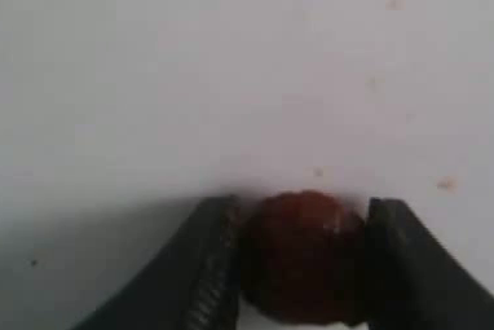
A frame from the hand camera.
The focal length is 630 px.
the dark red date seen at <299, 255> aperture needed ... 2.1 centimetres
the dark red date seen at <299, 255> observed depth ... 10.5 centimetres
